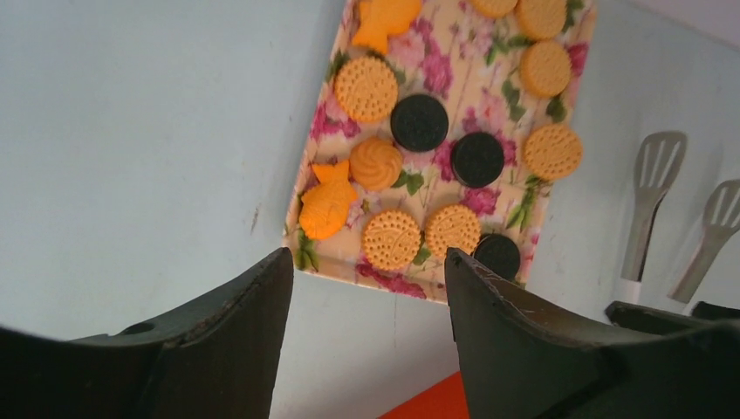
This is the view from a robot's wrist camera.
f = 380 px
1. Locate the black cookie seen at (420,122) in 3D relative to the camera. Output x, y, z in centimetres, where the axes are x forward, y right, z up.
29.1, 3.7, 6.8
